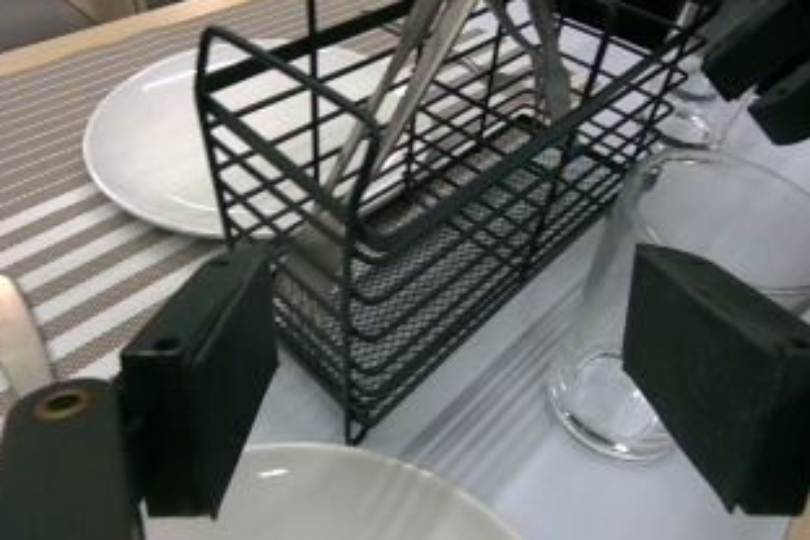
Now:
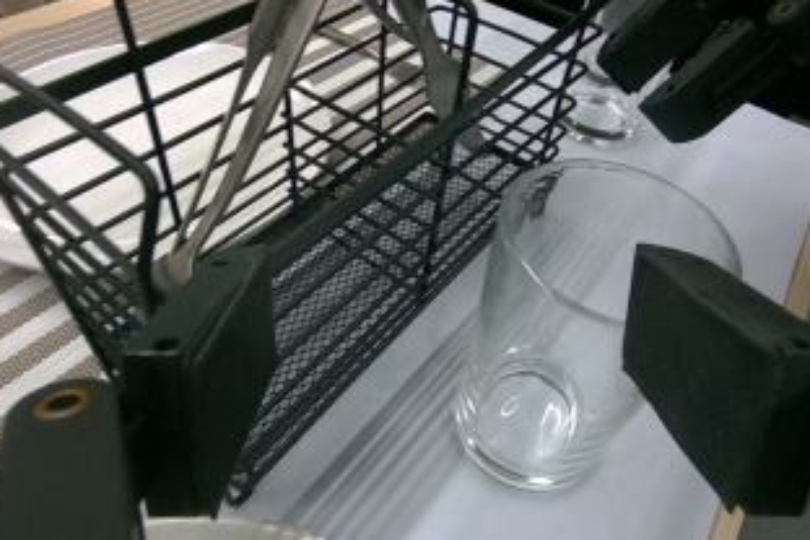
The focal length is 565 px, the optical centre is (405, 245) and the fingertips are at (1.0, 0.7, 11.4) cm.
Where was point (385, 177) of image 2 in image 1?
[510, 162]
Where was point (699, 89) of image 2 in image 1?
out of view
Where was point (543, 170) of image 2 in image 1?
[653, 160]
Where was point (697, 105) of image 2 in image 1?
[806, 107]
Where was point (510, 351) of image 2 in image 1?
[602, 334]
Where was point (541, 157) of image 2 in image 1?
[633, 159]
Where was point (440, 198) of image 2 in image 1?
[556, 181]
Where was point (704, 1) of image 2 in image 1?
out of view
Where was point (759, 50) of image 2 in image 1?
out of view
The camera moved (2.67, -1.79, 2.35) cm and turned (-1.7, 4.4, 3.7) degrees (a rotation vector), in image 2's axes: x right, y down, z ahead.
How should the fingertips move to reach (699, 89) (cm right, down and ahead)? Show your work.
Same point in image 1: out of view, so can't triangulate
Depth ≈ 17.9 cm
Right of the camera = (x − centre x) × depth / focal length = (699 − 405) × 17.9 / 565 = 9.3 cm
Down from the camera = (y − centre y) × depth / focal length = (89 − 245) × 17.9 / 565 = -4.9 cm
Offset = (right, down, depth) − fingertips = (9.3, -4.9, 17.9) − (1.0, 0.7, 11.4) = (8.3, -5.6, 6.5) cm
If I closed now, would that point be between the fingertips? no
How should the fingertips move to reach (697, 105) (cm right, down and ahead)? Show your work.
Same point in image 1: (806, 107)
Lens distortion: too large to triangulate
Depth ≈ 18.3 cm
Right of the camera = (x − centre x) × depth / focal length = (697 − 405) × 18.3 / 565 = 9.5 cm
Down from the camera = (y − centre y) × depth / focal length = (105 − 245) × 18.3 / 565 = -4.5 cm
Offset = (right, down, depth) − fingertips = (9.5, -4.5, 18.3) − (1.0, 0.7, 11.4) = (8.5, -5.2, 6.9) cm
If I closed now, would that point be between the fingertips? no
